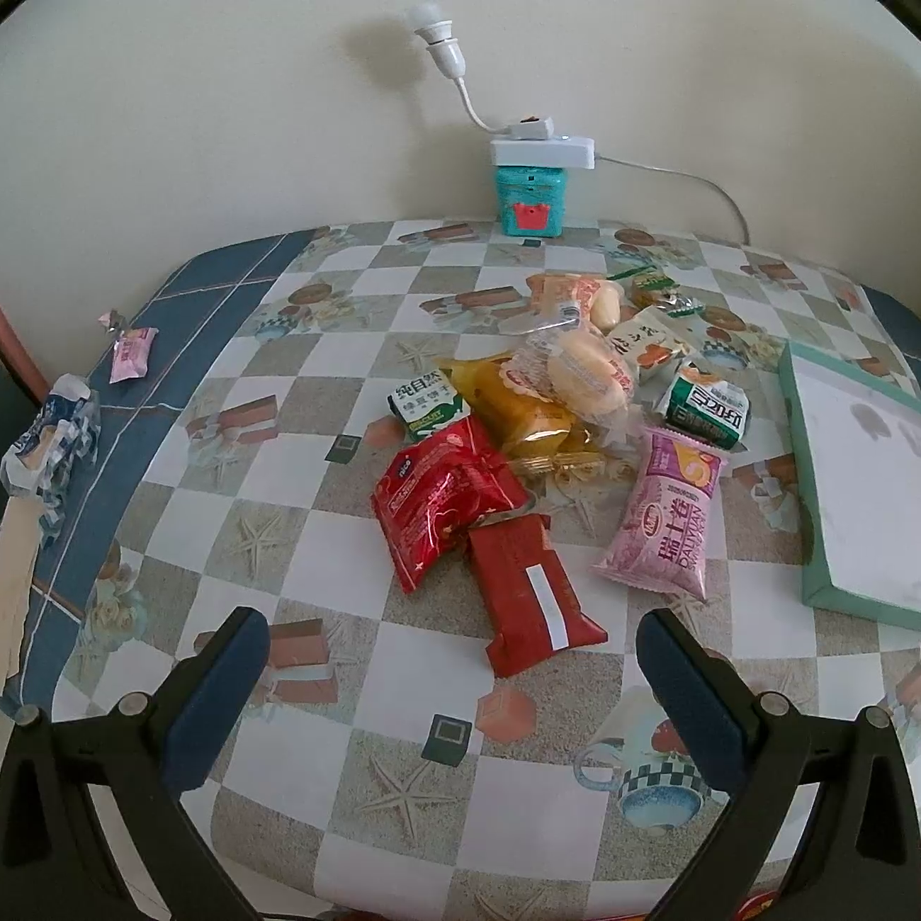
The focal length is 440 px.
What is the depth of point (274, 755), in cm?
18.9
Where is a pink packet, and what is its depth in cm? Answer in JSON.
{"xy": [654, 551], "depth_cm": 20.3}
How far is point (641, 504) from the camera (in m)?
0.22
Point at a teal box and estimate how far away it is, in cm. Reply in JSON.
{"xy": [532, 193], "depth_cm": 39.9}
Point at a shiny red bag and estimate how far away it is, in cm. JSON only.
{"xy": [442, 484], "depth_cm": 22.5}
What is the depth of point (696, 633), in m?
0.20
